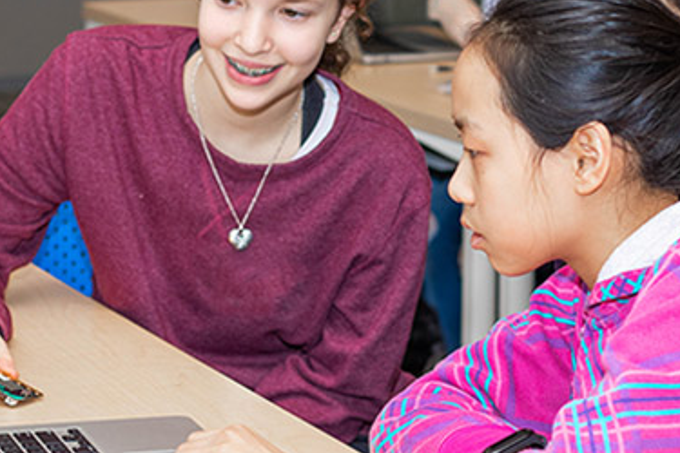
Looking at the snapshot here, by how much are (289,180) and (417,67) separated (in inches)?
47.9

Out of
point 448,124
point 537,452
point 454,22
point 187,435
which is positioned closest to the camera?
point 537,452

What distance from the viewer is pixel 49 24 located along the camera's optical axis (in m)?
5.17

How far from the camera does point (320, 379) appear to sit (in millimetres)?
1592

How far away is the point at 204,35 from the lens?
5.12 ft

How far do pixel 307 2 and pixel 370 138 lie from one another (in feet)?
0.60

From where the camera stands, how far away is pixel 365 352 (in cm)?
158

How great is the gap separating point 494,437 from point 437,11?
6.36 ft

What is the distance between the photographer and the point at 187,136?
1.64 metres

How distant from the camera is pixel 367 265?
63.5 inches

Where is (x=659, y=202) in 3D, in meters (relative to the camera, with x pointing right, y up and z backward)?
(0.26, 0.02, -1.20)

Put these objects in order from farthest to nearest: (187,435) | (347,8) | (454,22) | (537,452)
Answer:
1. (454,22)
2. (347,8)
3. (187,435)
4. (537,452)

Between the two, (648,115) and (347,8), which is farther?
(347,8)

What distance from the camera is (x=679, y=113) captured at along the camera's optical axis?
1.16 meters

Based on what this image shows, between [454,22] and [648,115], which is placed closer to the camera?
[648,115]

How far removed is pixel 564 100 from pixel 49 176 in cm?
72

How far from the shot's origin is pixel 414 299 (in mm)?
1610

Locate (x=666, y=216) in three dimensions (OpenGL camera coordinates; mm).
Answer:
(251, 8, -1128)

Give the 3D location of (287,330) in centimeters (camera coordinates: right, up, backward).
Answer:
(-6, -12, -165)

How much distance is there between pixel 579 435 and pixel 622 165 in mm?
256

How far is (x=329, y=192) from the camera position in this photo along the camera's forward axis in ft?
5.36

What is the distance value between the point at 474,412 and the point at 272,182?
454 millimetres

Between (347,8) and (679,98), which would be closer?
(679,98)
